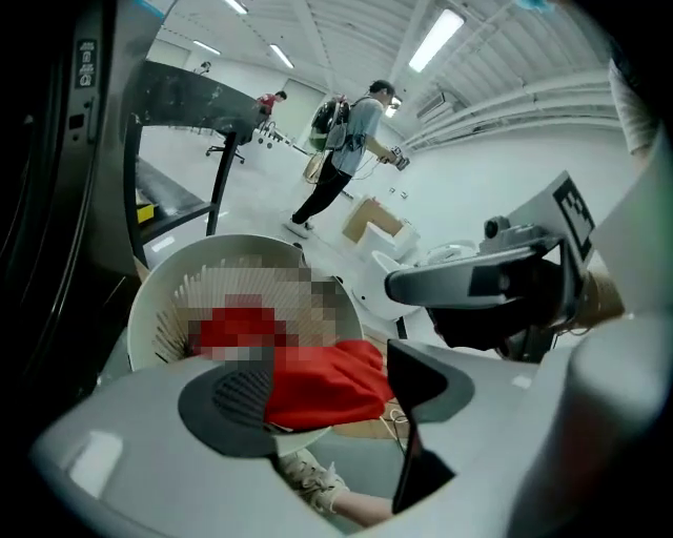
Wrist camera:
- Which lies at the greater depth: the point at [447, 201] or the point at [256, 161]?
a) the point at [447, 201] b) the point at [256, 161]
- b
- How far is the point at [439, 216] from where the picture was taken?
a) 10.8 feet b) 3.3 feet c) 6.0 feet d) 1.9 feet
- c
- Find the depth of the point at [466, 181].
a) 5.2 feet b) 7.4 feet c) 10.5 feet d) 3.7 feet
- a
